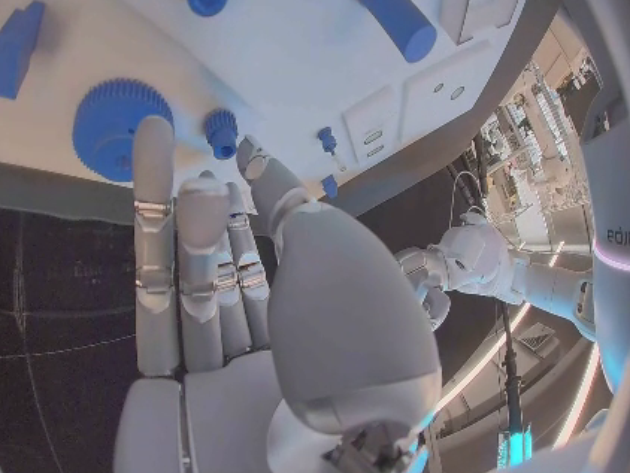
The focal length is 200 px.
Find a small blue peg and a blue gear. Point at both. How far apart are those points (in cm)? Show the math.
Small blue peg: at (221, 127), depth ≈ 11.4 cm
Blue gear: at (123, 127), depth ≈ 7.7 cm
Difference in the image plane ≈ 4.4 cm
Depth difference = 11.4 - 7.7 = 3.7 cm
Straight-line distance = sqrt(difference in the image plane^2 + depth difference^2) = sqrt(4.4^2 + 3.7^2) = 5.7 cm
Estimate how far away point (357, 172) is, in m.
0.32
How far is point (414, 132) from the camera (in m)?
0.24
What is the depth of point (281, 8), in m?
0.07
